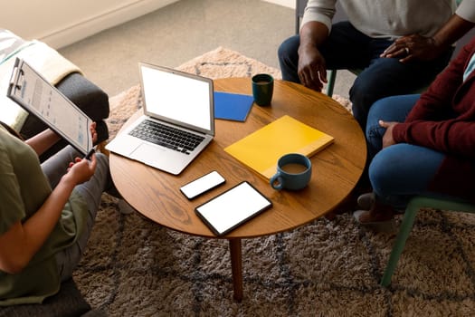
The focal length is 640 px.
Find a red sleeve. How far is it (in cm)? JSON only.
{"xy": [442, 89], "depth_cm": 210.4}
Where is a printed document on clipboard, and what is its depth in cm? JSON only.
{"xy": [50, 106], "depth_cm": 193.8}
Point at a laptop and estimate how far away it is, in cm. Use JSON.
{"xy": [169, 120], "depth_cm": 211.4}
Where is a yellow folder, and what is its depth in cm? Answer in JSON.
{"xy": [278, 144], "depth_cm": 201.5}
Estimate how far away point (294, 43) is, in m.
2.547
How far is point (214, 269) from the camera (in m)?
2.271
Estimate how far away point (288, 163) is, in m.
1.905
